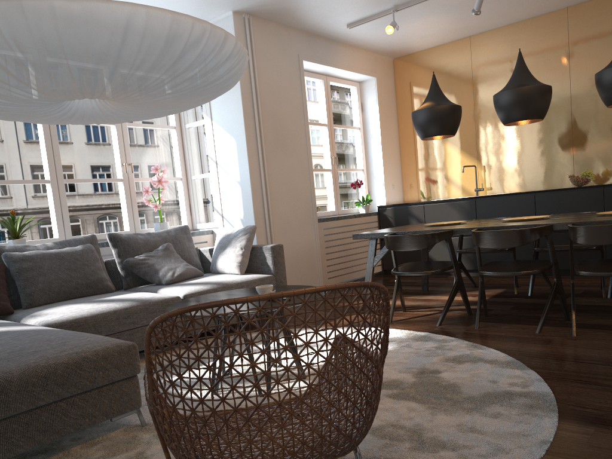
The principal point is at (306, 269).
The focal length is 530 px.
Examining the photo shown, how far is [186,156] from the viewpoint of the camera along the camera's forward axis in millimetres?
5573

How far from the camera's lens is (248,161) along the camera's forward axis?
5.00m

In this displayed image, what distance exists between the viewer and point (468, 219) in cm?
591

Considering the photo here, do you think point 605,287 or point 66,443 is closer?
point 66,443

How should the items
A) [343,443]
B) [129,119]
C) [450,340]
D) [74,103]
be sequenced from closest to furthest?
[343,443]
[74,103]
[129,119]
[450,340]

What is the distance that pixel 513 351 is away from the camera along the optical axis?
3027 mm

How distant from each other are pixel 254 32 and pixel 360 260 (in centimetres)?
279

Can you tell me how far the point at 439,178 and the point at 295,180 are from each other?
226 centimetres

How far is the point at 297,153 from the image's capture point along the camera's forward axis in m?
5.53

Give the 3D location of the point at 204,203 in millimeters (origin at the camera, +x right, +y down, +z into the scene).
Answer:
(-9880, -6412, 51546)

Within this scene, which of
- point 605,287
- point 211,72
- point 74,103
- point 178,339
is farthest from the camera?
point 605,287

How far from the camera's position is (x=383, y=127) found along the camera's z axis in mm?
6823

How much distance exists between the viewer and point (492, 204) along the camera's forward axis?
5720 mm

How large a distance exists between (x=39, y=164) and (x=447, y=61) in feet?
164

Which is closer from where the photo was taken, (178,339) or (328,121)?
(178,339)

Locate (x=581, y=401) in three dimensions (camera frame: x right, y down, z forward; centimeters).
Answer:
(116, 56, 223)

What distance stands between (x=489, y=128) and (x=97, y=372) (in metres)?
5.54

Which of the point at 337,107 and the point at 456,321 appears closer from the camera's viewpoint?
the point at 456,321

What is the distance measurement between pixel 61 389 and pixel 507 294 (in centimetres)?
380

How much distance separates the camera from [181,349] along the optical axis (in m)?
3.77

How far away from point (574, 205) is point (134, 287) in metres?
4.21

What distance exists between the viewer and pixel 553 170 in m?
5.93

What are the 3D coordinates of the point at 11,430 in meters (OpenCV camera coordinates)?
(-1.09, 0.60, 1.96)
